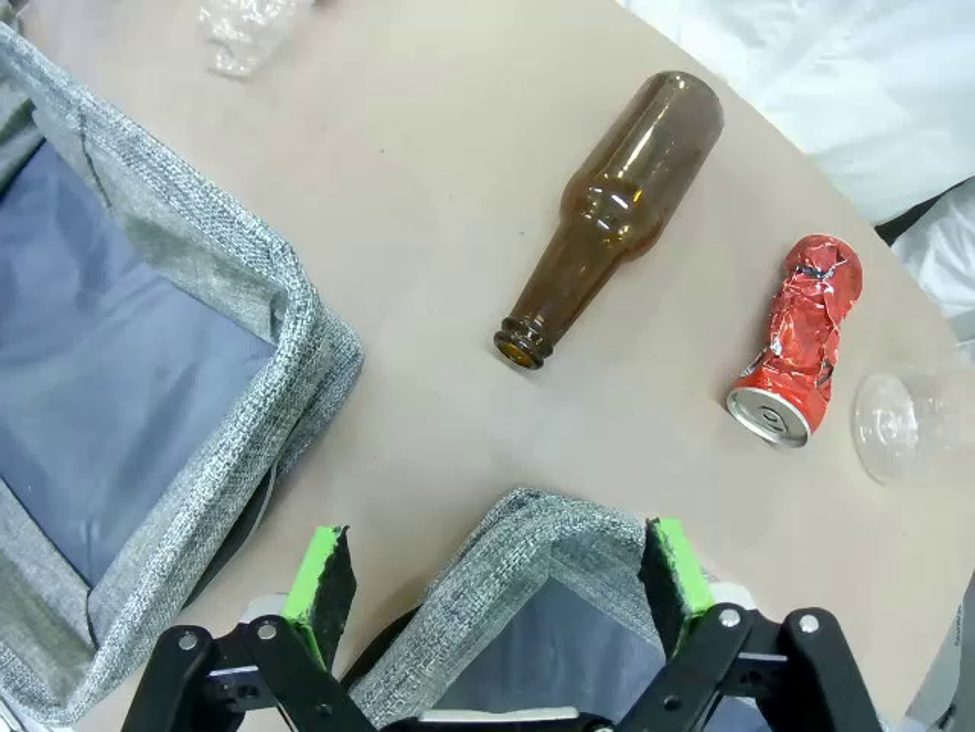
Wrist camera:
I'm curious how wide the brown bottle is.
Best guess: 0.051 m.
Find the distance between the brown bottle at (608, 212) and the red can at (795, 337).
Somewhere around 0.128 m.
